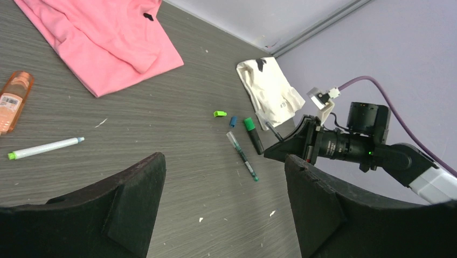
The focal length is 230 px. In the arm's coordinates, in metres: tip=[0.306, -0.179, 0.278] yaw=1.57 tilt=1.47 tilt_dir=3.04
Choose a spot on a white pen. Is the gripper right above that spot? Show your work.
White pen: at (34, 150)
Going straight down, the gripper lands at: (88, 217)
Offset right in the image ≈ -0.085 m
Offset up in the image ≈ 0.065 m
Image right, in the arm's axes = (cos(yaw), sin(yaw)) = (cos(1.57), sin(1.57)) = (0.001, 1.000)
Image up, in the arm's axes = (-sin(yaw), cos(yaw)) = (-1.000, 0.001)
Move = offset right × image right + offset up × image up = -0.085 × (0.001, 1.000) + 0.065 × (-1.000, 0.001) = (-0.065, -0.085) m
Goal = tip + move = (0.306, -0.179) + (-0.065, -0.085) = (0.241, -0.264) m
Distance to move = √((-0.065)² + (-0.085)²) = 0.107 m
Lined up (within 0.02 m)? 0.107 ≥ 0.02, so no
